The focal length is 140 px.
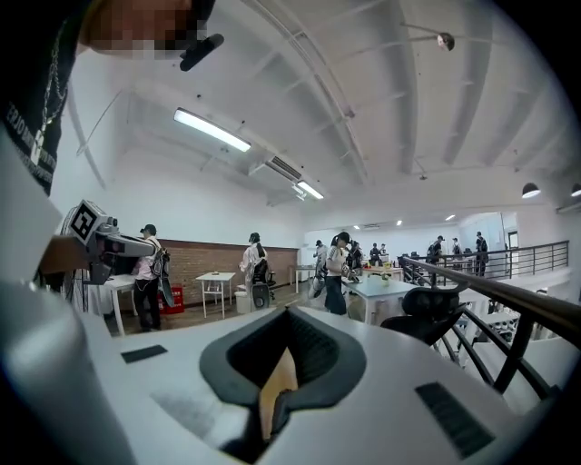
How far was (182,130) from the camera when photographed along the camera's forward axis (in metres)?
1.52

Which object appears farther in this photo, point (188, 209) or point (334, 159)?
point (334, 159)

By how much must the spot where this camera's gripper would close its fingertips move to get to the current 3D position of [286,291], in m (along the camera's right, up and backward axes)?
(-0.150, -1.743, -3.953)

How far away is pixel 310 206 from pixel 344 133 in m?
3.17

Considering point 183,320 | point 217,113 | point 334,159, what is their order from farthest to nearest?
point 334,159
point 183,320
point 217,113

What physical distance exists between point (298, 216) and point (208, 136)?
4080 mm

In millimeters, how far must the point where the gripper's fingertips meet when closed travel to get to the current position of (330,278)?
2087

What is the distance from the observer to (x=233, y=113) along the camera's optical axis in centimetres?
159.5

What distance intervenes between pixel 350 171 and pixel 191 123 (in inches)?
140.18

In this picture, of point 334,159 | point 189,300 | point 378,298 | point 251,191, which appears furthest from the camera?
point 251,191

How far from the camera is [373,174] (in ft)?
11.29

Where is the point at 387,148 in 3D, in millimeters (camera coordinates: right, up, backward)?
(2118, 1877, -2391)

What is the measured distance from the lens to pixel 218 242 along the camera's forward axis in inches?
115.33

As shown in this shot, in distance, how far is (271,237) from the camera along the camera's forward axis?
427.6 centimetres

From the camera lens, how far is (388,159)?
273.5 cm

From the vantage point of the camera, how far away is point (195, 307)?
2363mm

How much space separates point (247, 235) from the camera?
355.9cm

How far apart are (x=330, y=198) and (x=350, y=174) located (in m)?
1.24

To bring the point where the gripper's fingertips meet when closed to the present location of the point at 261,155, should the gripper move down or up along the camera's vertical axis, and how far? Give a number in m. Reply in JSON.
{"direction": "up", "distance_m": 1.500}

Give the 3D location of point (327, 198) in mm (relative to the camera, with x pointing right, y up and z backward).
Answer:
(1276, 1239, -4726)

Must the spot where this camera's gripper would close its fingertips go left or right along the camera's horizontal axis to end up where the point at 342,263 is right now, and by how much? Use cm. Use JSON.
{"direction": "right", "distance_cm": 77.8}

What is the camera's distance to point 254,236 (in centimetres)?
233.4

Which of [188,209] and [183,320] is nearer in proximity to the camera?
[183,320]

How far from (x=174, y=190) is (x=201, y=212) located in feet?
2.36

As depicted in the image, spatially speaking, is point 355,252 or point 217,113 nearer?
point 217,113

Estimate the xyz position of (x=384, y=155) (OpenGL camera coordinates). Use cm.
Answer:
(220.2, 183.5, -263.3)

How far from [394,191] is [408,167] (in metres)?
0.80
